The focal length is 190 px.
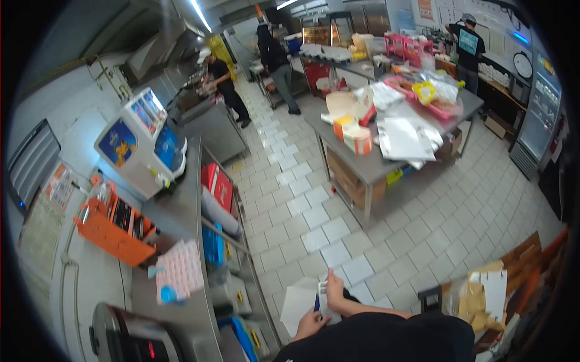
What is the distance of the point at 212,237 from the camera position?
3.975 ft

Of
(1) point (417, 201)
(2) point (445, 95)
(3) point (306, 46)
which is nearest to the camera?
(2) point (445, 95)

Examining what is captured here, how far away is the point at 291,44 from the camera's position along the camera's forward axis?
2353mm

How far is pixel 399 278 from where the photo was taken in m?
1.016

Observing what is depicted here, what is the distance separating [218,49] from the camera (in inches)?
201.04

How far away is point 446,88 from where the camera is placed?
79.6 centimetres

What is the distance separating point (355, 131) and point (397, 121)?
11.92 inches

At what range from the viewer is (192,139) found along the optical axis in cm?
155.7

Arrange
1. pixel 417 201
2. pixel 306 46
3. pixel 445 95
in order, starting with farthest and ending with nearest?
pixel 306 46 → pixel 417 201 → pixel 445 95

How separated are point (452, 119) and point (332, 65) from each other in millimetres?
1526

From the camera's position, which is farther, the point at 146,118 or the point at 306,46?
the point at 306,46

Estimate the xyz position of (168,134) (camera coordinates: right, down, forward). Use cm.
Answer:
(-103.5, -39.3, 127.5)

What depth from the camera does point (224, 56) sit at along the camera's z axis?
5.296 meters

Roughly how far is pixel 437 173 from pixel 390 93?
903mm

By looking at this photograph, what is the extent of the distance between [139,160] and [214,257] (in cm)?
82.0

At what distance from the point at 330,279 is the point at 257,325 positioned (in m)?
0.874

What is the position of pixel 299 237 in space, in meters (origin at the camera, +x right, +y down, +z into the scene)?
(0.063, 0.484, 1.538)

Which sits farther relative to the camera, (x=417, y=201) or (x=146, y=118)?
(x=417, y=201)

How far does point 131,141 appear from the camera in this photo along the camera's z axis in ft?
2.552

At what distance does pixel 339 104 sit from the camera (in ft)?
3.333

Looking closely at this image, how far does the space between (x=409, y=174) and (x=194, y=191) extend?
5.609 ft

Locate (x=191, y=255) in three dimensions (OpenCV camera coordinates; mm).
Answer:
(-466, 344, 721)
